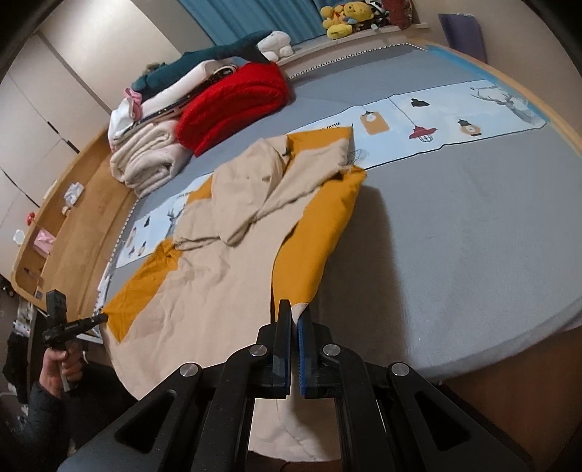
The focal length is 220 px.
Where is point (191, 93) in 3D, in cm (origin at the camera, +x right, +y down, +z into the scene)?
(-48.8, -73.4, 81.3)

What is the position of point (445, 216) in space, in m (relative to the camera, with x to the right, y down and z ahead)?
(0.248, -0.048, 0.299)

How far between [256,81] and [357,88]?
0.401m

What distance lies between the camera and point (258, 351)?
7.3 centimetres

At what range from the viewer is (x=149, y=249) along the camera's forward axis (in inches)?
29.90

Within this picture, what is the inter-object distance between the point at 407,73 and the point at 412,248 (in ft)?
2.525

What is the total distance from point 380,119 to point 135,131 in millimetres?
1204

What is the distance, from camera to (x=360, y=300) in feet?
1.009

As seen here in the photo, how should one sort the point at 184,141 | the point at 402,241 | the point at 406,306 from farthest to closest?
the point at 184,141 → the point at 402,241 → the point at 406,306

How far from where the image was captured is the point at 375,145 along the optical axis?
458mm

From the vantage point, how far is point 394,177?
388 mm

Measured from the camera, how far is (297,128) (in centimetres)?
67.1

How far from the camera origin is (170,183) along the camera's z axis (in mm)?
1038

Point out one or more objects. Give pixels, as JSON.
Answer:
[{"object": "teal plush", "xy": [192, 60]}]

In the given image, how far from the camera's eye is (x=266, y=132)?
0.768 metres

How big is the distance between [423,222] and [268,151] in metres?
0.409

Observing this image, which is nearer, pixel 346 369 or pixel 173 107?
pixel 346 369

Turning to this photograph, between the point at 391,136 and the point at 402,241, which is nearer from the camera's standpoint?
the point at 402,241
